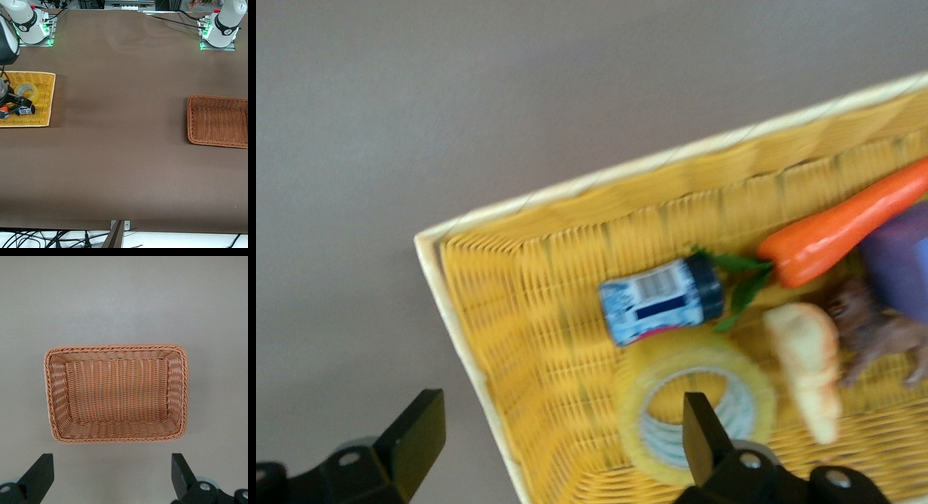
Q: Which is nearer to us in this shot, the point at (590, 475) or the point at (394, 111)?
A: The point at (394, 111).
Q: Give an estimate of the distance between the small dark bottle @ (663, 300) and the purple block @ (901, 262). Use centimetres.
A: Approx. 15.8 cm.
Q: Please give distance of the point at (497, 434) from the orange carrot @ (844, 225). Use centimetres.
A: Approx. 27.2 cm.
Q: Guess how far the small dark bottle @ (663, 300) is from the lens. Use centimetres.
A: Approx. 26.5 cm.
